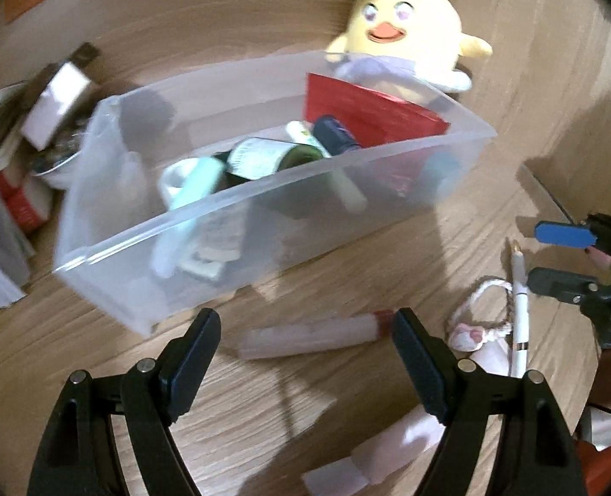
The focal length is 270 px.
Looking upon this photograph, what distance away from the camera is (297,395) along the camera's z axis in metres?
0.116

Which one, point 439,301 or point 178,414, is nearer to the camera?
point 178,414

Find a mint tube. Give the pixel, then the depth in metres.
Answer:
[197, 180], 0.131 metres

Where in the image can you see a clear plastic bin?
[264, 218]

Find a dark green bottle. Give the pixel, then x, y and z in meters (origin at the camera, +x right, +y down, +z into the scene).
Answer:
[273, 158], at (-0.017, -0.047, 0.133)

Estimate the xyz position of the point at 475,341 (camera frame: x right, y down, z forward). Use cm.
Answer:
(9.6, 5.3, 12.0)

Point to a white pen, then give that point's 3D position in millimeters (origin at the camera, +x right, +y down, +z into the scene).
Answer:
(520,308), at (143, 42, 129)

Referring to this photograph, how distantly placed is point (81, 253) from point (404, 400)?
15.7cm

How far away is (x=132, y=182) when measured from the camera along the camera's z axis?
0.549 ft

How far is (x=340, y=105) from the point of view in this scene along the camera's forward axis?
0.209 metres

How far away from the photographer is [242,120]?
21.9 cm

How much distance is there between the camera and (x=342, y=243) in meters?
0.165

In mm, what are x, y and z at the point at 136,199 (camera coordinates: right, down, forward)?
(-124, -35, 163)

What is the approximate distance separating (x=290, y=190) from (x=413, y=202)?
0.350 feet

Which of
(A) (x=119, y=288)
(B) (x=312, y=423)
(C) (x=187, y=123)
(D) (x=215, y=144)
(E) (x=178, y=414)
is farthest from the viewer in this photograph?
(D) (x=215, y=144)

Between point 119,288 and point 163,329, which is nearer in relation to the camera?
point 119,288

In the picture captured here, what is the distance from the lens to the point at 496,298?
0.489 ft

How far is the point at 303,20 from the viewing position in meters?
0.249

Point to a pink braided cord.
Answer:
(483, 308)

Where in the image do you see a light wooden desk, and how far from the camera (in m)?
(264,416), 0.109 m

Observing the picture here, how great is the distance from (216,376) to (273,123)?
0.735 ft

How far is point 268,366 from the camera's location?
0.407 feet

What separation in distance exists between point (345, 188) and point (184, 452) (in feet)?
0.502
